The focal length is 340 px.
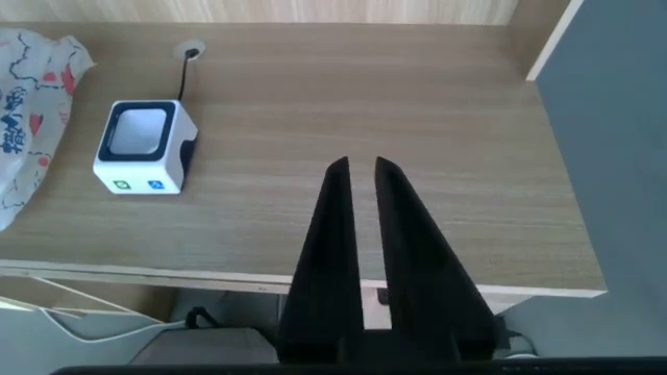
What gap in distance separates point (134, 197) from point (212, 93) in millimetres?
200

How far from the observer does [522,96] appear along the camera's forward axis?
52.8 cm

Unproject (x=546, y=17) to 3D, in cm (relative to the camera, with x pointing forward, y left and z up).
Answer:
(49.9, -31.8, 25.0)

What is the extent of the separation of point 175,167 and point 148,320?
0.785 m

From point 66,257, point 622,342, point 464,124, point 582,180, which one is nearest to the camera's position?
point 66,257

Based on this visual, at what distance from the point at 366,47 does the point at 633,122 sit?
4.928ft

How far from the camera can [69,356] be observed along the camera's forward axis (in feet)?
3.159

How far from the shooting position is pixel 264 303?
1.017 metres

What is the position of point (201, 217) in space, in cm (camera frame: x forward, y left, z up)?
(42.2, 16.0, -3.8)

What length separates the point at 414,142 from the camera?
484mm

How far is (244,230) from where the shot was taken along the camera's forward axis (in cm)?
41.3

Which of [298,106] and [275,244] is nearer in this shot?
[275,244]

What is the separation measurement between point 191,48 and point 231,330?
0.761m

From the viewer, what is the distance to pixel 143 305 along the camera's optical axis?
0.998m

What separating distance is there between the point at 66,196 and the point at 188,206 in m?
0.162

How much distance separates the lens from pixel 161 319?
1002 mm

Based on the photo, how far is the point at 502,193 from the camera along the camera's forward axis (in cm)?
44.2

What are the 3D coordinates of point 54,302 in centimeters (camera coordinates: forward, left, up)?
(92.3, 75.0, -31.5)

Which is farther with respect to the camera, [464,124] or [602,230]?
[602,230]

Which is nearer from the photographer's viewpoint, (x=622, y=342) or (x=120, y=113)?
(x=120, y=113)

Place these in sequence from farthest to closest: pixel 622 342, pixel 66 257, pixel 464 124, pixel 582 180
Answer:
pixel 582 180
pixel 622 342
pixel 464 124
pixel 66 257

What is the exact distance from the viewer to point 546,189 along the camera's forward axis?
17.50 inches

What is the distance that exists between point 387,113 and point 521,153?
0.196 m
